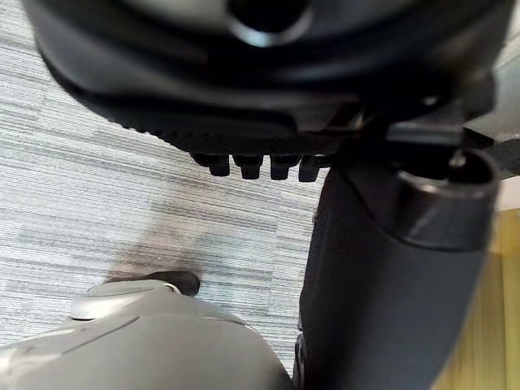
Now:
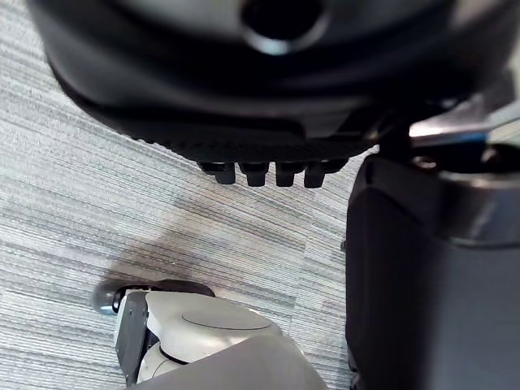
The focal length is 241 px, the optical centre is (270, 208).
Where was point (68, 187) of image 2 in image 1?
[63, 210]
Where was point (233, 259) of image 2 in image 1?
[211, 247]
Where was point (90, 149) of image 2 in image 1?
[74, 175]
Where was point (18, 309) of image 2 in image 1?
[45, 308]
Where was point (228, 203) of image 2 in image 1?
[199, 200]
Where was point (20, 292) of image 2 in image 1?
[45, 296]
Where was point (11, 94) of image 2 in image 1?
[4, 142]
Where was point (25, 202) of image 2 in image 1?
[34, 228]
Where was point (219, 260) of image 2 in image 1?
[198, 250]
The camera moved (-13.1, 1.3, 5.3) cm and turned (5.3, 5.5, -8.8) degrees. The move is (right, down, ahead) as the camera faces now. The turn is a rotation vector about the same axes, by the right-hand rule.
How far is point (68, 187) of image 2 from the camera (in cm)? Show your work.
Same point in image 1: (63, 210)
Lens distortion: small
Without the rotation = (63, 210) rotated by (-5.3, -5.5, 8.8) degrees = (20, 197)
Shift in x = 20 - 68 = -48 px
Pixels from centre = 20 - 270 = -250 px
Depth = (focal length · move right - pixels from centre · move ahead) / shift = (241 · (-13.1) - (-250) · 5.3) / (-48) = (-3157.1 - (-1325)) / (-48) = -1832.1 / (-48) = 38.2 cm
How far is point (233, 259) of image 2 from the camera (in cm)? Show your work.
Same point in image 1: (211, 247)
Lens distortion: small
Without the rotation = (211, 247) rotated by (-5.3, -5.5, 8.8) degrees = (177, 260)
Shift in x = 177 - 233 = -56 px
Pixels from centre = 177 - 270 = -93 px
Depth = (focal length · move right - pixels from centre · move ahead) / shift = (241 · (-13.1) - (-93) · 5.3) / (-56) = (-3157.1 - (-492.9)) / (-56) = -2664.2 / (-56) = 47.6 cm
